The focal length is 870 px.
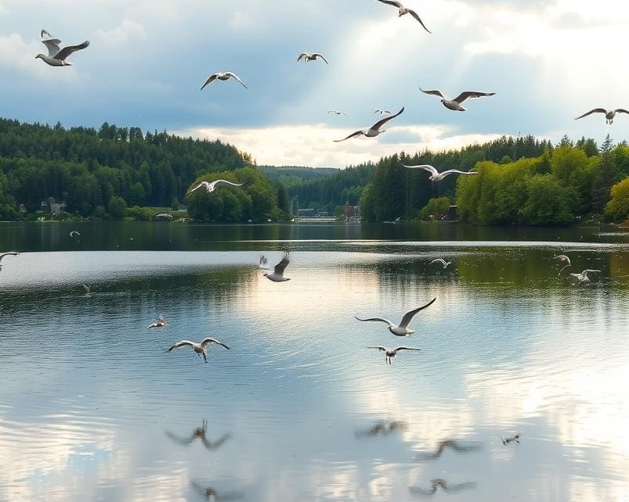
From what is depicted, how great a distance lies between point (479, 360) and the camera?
34.0m

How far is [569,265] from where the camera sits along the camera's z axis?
75.4 m

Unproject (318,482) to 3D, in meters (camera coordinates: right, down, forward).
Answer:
(0.09, 5.43, 20.40)

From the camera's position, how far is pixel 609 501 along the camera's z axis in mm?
19266

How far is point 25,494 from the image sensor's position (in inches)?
765

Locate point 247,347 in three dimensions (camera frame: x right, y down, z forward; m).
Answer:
(-2.81, 4.09, 36.71)

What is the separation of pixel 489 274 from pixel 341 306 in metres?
22.3

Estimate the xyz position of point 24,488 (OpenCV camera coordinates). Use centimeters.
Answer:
(-660, 542, 1973)

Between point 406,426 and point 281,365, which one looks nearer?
point 406,426

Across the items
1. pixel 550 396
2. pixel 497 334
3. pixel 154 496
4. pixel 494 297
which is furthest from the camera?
pixel 494 297

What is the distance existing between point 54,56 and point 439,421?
16559mm

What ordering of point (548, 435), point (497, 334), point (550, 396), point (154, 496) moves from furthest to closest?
point (497, 334) → point (550, 396) → point (548, 435) → point (154, 496)

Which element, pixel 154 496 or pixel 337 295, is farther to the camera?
pixel 337 295

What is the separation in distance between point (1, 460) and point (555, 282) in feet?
157

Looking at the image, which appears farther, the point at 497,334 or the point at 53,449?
the point at 497,334

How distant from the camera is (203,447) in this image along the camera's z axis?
893 inches

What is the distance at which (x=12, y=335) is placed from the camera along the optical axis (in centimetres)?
3986

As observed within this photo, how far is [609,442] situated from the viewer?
76.7ft

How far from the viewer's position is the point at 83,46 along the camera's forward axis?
24168 mm

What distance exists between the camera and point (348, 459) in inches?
863

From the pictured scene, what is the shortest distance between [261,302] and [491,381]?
23.7 meters

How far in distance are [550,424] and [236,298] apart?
31.5 m

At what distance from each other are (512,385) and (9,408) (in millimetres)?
16479
